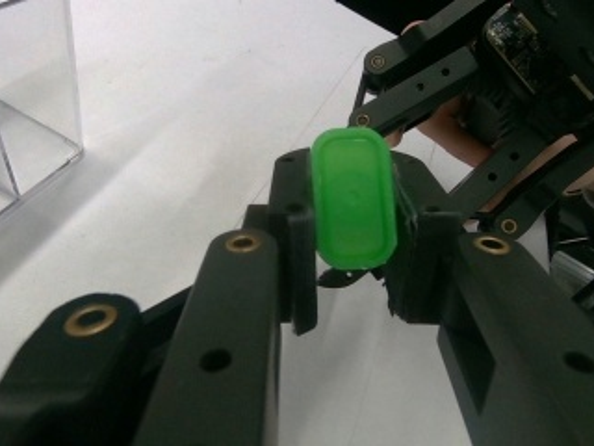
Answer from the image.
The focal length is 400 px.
Question: What is the depth value of point (171,164)?
Answer: ~0.223 meters

Question: Let me know the depth of the green cap at (351,197).
Answer: ~0.095 meters

Question: Please compute the straight-line distance between point (17,415) and the green cap at (351,197).
Answer: ~0.072 meters

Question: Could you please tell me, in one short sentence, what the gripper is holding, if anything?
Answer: The gripper is holding a bright green object with a rounded rectangular end.

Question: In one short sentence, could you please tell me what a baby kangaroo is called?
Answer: A baby kangaroo is called a joey.

Question: From the camera's point of view, is point (320,409) more than 0.11 meters away?
Answer: Yes

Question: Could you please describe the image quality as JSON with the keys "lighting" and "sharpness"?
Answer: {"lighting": "adequate, with soft shadows", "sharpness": "slightly soft and grainy"}

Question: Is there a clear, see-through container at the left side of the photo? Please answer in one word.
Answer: Yes

